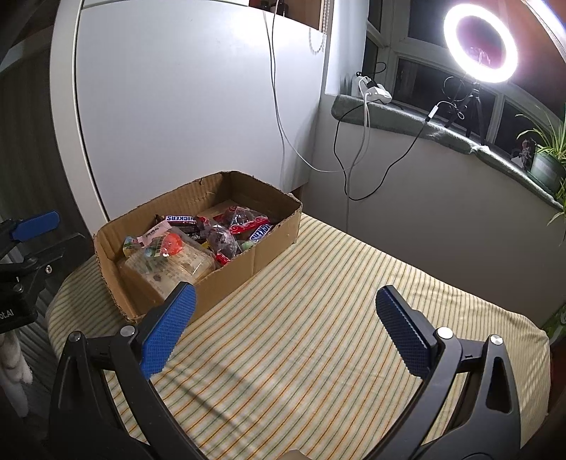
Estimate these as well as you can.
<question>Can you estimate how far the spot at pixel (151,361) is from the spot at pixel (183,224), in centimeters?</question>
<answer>26.5 centimeters</answer>
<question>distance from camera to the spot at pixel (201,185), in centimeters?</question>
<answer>34.4 centimeters</answer>
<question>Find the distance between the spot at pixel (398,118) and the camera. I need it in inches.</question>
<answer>18.6 inches</answer>
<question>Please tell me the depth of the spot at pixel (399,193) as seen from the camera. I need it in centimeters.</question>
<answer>56.7 centimeters</answer>
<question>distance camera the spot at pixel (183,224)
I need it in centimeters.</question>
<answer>29.7 centimeters</answer>
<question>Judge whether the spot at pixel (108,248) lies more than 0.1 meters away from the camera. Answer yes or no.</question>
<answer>yes</answer>
